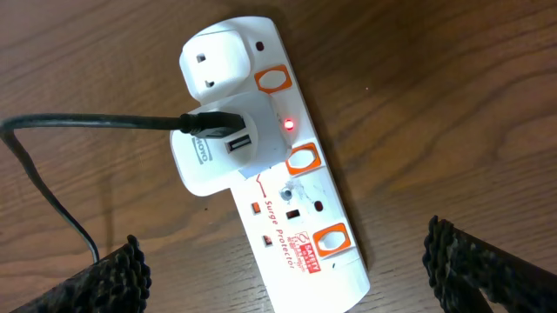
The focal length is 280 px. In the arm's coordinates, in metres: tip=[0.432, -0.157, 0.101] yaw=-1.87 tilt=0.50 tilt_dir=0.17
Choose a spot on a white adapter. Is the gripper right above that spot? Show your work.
White adapter: pixel (235, 63)
Spot straight below the gripper: (308, 212)
Gap right in the picture: about -0.046 m
Gap up in the picture: about 0.095 m
Picture right, in the arm's axes = (cos(yaw), sin(yaw)) = (cos(-1.87), sin(-1.87)) = (-0.295, -0.956)
Picture up, in the arm's axes = (-sin(yaw), cos(yaw)) = (0.956, -0.295)
Move = gap right * picture right + gap up * picture up = -0.046 * (-0.295, -0.956) + 0.095 * (0.956, -0.295) = (0.104, 0.016) m
Target = tip + move = (0.432, -0.157) + (0.104, 0.016) = (0.536, -0.141) m
Length of the move = sqrt(0.104^2 + 0.016^2) = 0.105 m
Lined up (within 0.02 m)? 0.105 >= 0.02, so no
